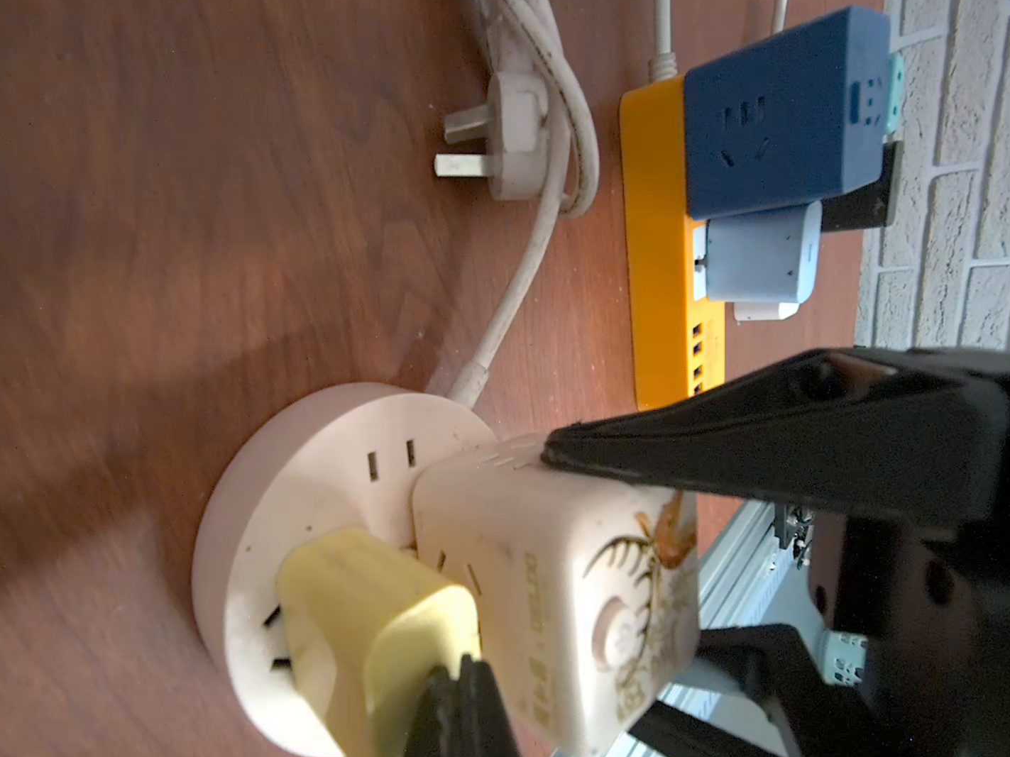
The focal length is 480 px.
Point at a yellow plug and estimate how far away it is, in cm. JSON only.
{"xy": [379, 620], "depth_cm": 8.4}
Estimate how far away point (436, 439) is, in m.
0.14
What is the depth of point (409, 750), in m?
0.07
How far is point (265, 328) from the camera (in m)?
0.13
